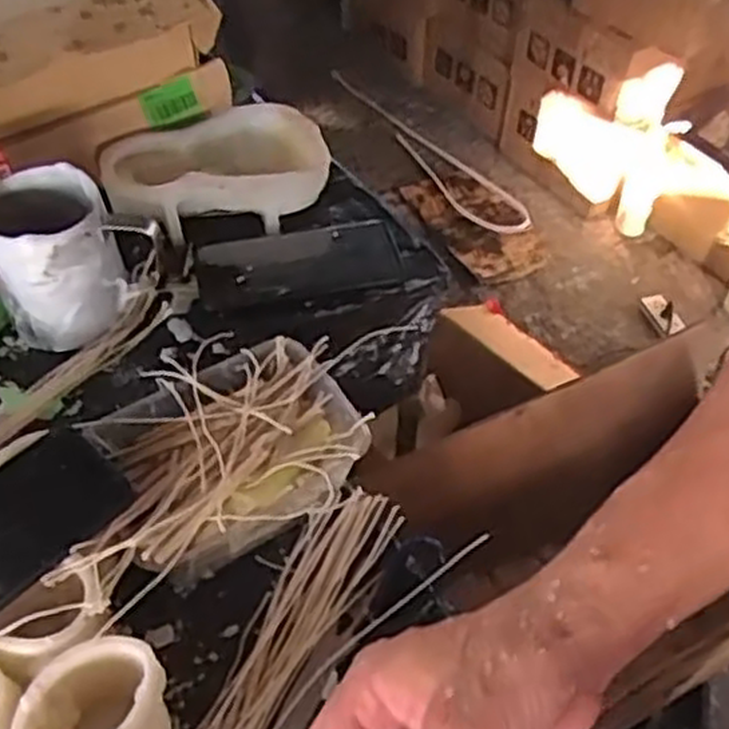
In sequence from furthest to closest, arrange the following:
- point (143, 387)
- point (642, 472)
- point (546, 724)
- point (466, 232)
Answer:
point (466, 232) > point (143, 387) > point (642, 472) > point (546, 724)

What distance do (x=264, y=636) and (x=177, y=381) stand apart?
0.172m

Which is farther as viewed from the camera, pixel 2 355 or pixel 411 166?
pixel 411 166

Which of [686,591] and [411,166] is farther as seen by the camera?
[411,166]

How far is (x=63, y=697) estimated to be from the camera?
1.530 feet

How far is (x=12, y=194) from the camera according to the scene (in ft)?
2.008

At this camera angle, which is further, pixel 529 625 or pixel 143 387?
pixel 143 387

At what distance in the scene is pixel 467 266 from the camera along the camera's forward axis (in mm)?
1743

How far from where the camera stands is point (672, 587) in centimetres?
37.1

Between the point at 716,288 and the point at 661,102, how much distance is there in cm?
37.7

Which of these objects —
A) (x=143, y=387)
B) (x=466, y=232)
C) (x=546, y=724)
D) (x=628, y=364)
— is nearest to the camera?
(x=546, y=724)

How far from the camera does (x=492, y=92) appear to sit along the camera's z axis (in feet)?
6.446

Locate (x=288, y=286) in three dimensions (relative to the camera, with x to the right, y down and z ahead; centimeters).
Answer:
(-5.9, -5.9, 66.9)

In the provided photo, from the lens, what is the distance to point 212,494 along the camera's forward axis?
0.526 meters

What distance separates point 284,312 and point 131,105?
234mm

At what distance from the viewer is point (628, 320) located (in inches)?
65.06

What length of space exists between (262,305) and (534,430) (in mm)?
262

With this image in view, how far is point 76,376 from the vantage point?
60.8 centimetres

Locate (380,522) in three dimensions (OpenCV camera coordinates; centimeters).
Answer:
(1.0, 10.5, 58.8)

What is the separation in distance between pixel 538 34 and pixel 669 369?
1197 millimetres

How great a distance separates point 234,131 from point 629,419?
43.6 centimetres

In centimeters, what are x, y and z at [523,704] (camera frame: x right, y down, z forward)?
(6.1, 13.0, 34.2)

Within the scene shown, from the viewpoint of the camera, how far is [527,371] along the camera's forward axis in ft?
4.528
